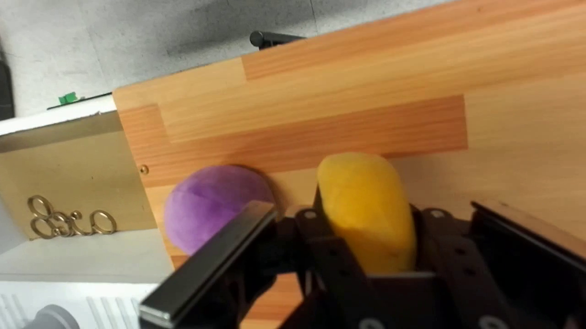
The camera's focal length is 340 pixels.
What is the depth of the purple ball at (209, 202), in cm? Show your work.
Real span ≈ 6.3 cm
Edges: (166, 230), (256, 173)
Span in the image = √((256 - 166)² + (230 - 173)²) = 107 px
Depth = focal length × real span / span in the image = 340 × 6.3 / 107 = 20.0 cm
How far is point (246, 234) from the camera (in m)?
0.111
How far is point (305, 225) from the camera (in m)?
0.121
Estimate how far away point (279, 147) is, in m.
0.216
